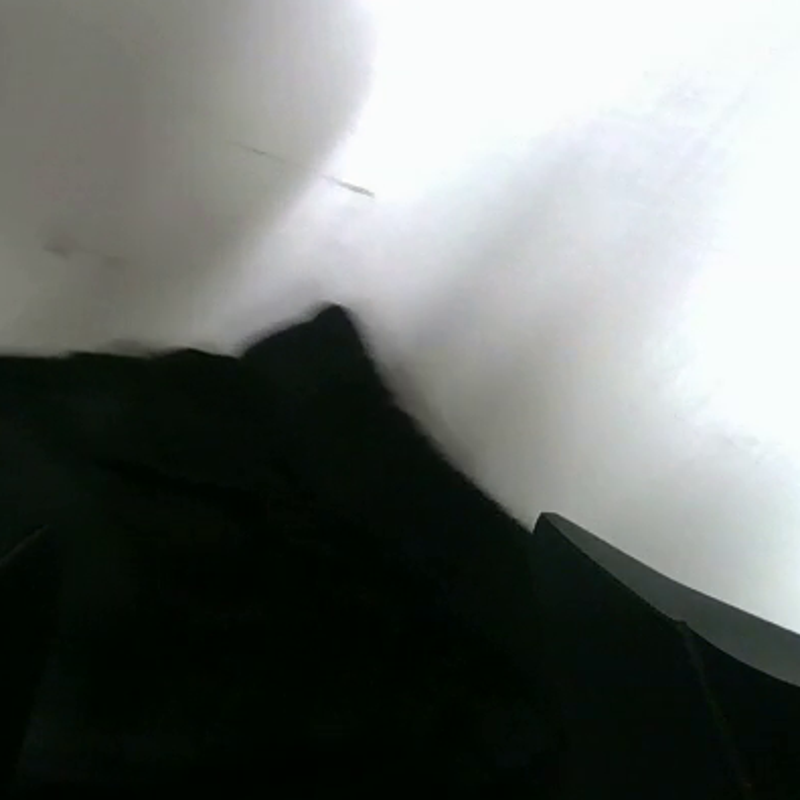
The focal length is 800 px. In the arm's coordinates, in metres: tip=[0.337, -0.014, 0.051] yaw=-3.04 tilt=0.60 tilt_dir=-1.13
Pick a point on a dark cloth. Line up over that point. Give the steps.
Dark cloth: at (288, 711)
Going straight down, the gripper lands at: (330, 478)
Offset right in the picture ≈ -0.010 m
Offset up in the picture ≈ -0.058 m
Picture right, in the arm's axes = (cos(yaw), sin(yaw)) = (cos(-3.04), sin(-3.04)) = (-0.995, -0.101)
Picture up, in the arm's axes = (-sin(yaw), cos(yaw)) = (0.101, -0.995)
Move = offset right * picture right + offset up * picture up = -0.010 * (-0.995, -0.101) + (-0.058) * (0.101, -0.995) = (0.004, 0.059) m
Goal = tip + move = (0.337, -0.014) + (0.004, 0.059) = (0.341, 0.045) m
Distance to move = sqrt(0.004^2 + 0.059^2) = 0.059 m
Lined up to begin with (within 0.02 m)? 0.059 >= 0.02, so no
